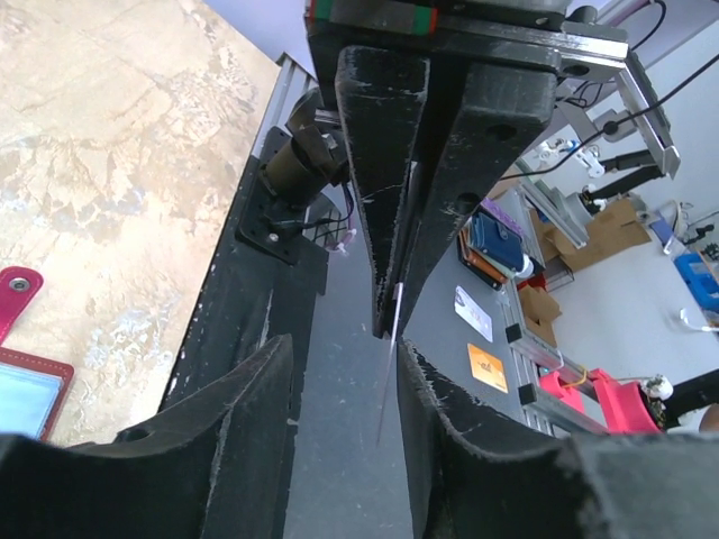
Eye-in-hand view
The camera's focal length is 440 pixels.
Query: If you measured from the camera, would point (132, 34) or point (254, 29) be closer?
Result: point (132, 34)
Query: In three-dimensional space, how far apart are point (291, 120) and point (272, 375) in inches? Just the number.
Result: 14.2
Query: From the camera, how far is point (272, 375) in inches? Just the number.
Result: 4.2
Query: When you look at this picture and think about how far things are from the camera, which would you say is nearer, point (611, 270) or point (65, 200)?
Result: point (65, 200)
